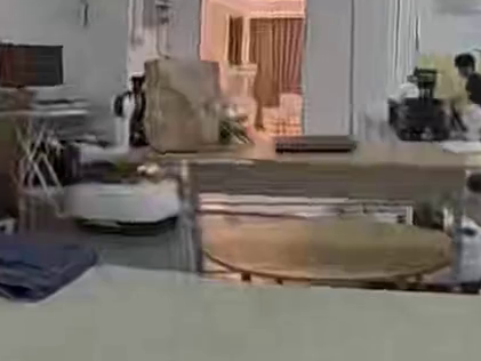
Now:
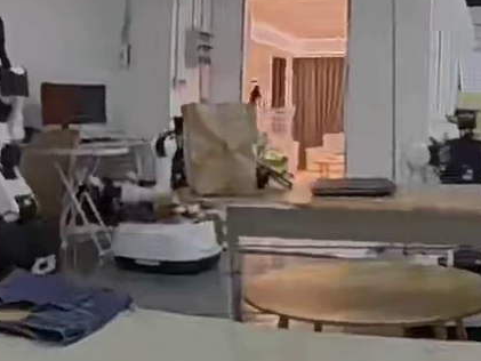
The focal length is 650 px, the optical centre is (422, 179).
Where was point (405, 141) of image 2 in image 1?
[363, 100]
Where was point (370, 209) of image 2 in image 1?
[332, 165]
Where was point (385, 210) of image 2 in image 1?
[347, 166]
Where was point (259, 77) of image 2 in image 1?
[217, 36]
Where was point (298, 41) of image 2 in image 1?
[256, 1]
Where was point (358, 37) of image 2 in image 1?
out of view
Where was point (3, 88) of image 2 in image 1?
out of view
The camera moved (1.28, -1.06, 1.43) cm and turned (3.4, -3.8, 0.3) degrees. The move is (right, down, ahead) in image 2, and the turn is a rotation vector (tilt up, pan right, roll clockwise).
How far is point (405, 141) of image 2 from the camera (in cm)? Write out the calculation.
Same point in image 1: (363, 100)
Lens distortion: small
Without the rotation = (363, 100) rotated by (-3.4, 3.8, -0.3) degrees = (406, 139)
Parallax in y = 139 - 141 = -2 px, too small to triangulate
Estimated depth ~ 638.4 cm
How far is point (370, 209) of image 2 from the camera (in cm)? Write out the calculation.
Same point in image 1: (332, 165)
Lens distortion: small
Without the rotation = (332, 165) rotated by (-3.4, 3.8, -0.3) degrees = (376, 204)
Parallax in x = 376 - 370 = 6 px, too small to triangulate
Estimated depth ~ 158.8 cm
